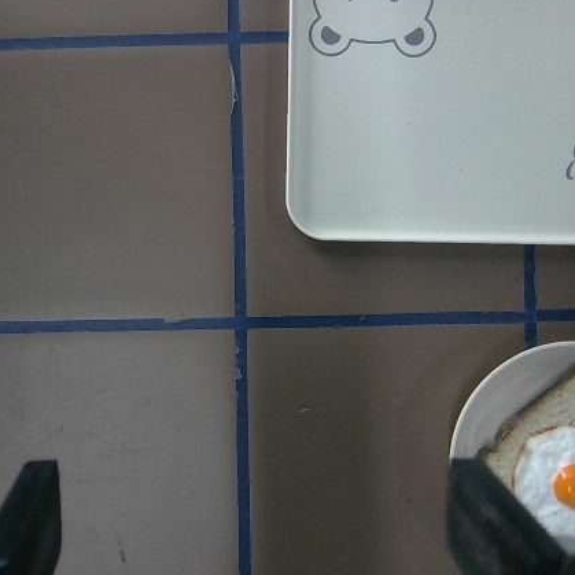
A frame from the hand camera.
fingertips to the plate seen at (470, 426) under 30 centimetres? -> No
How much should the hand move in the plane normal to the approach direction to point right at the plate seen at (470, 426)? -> Right 20.4 centimetres and down 12.6 centimetres
